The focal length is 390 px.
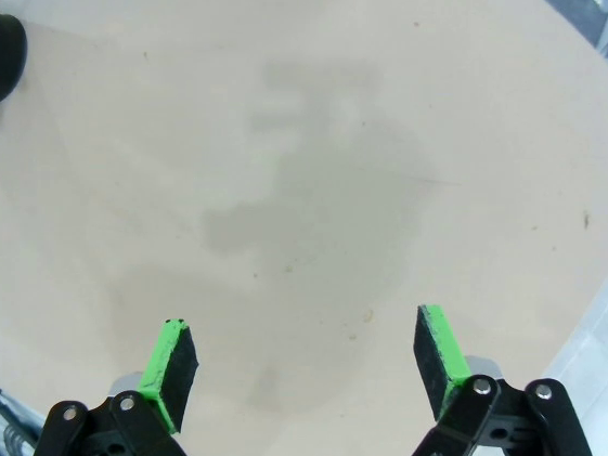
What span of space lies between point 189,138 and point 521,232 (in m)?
0.28

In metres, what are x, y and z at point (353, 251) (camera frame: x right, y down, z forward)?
(0.038, 0.018, 0.297)

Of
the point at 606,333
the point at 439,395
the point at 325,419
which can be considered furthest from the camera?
the point at 606,333

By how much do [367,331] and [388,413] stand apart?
9.9cm

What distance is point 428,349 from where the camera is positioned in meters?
0.12

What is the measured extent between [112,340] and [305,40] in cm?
29.1

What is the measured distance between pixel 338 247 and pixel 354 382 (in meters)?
0.13

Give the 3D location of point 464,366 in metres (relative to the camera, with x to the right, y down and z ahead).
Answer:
(0.045, 0.038, 0.098)

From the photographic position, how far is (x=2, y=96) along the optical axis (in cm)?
24.4

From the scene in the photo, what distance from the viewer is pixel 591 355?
0.37m

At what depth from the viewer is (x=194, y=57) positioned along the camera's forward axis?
0.25 meters

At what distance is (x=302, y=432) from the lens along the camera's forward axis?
1.131 ft

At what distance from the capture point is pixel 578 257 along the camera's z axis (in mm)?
313

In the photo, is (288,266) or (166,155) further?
(288,266)

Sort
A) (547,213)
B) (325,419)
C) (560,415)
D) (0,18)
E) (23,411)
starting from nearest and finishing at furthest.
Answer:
1. (560,415)
2. (0,18)
3. (547,213)
4. (325,419)
5. (23,411)

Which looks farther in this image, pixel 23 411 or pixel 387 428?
pixel 23 411

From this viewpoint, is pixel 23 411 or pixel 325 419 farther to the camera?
pixel 23 411

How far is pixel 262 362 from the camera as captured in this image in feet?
1.05

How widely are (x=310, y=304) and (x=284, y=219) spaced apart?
0.07 meters

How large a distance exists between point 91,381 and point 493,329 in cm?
38.3

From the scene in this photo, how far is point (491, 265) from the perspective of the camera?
308 mm

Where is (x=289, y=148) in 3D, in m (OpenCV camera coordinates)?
(-0.010, -0.056, 0.275)

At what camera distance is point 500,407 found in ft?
0.28
